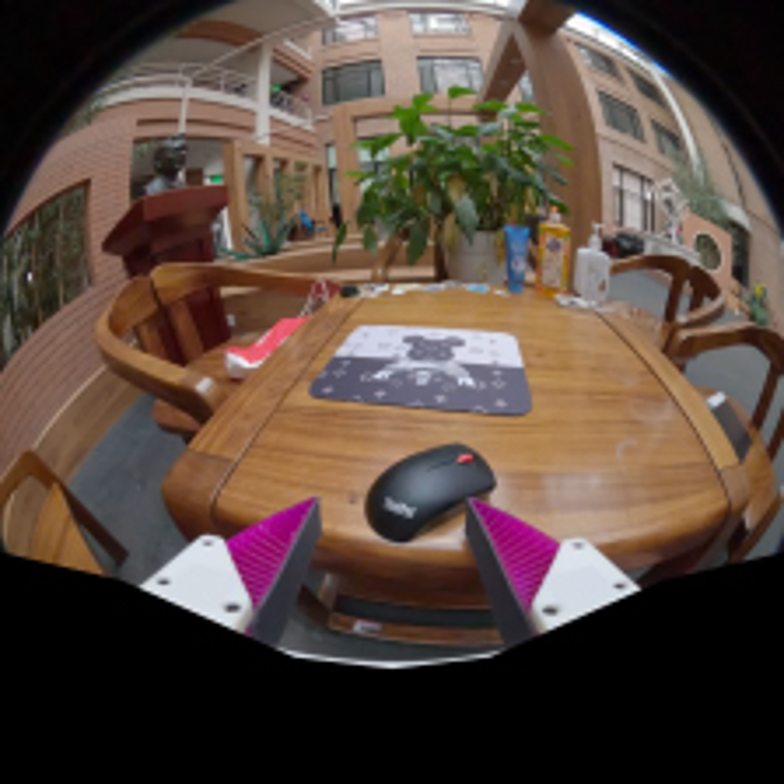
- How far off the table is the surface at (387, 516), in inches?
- 0.6 inches
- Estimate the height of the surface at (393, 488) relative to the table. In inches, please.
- 1.0 inches
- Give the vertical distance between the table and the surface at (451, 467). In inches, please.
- 1.0 inches
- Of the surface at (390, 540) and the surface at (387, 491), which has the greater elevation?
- the surface at (387, 491)
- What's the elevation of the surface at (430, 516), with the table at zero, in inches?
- 0.6 inches
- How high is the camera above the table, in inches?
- 7.6 inches
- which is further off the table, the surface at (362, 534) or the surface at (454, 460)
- the surface at (454, 460)
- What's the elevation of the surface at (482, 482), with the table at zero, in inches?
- 0.7 inches
